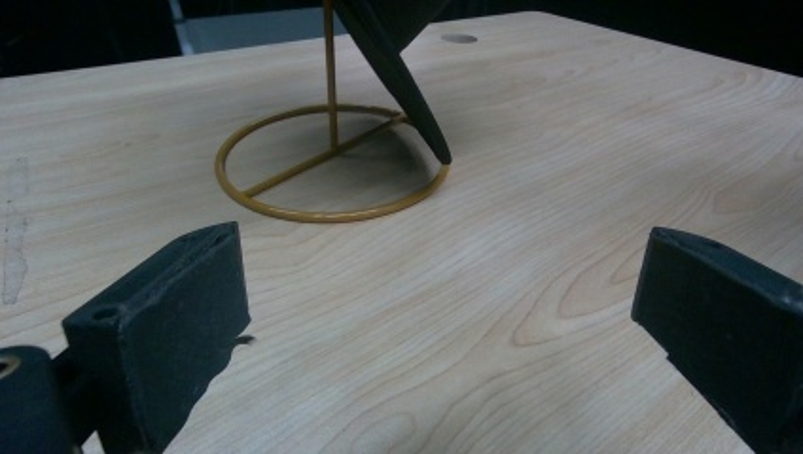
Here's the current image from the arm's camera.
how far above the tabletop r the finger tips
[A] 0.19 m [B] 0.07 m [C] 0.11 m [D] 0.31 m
B
